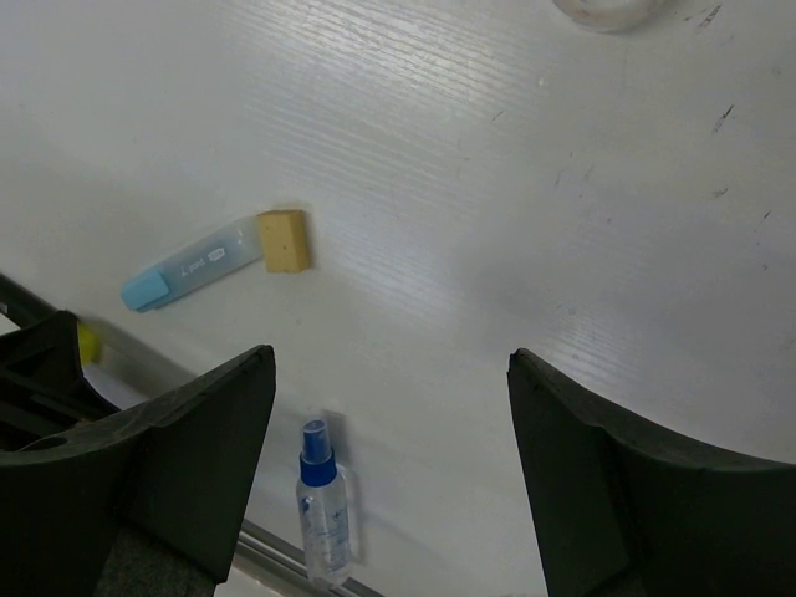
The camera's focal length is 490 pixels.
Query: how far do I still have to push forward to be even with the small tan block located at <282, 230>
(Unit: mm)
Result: 109
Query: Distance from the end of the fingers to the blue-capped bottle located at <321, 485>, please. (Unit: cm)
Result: 19
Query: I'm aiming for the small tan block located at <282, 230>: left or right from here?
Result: left
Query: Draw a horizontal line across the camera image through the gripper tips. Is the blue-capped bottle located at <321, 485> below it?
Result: yes
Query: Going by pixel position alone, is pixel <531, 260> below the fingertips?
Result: no
